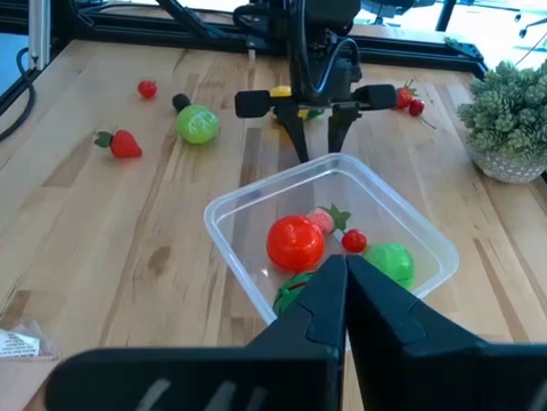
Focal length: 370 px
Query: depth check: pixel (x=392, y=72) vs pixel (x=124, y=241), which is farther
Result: pixel (x=392, y=72)
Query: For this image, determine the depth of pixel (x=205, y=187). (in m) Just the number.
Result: 0.44
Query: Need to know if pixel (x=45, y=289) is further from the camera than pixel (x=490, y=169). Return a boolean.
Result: false
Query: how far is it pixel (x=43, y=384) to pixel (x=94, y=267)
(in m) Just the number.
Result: 0.11
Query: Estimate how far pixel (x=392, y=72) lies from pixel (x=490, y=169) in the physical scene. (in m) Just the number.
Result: 0.30
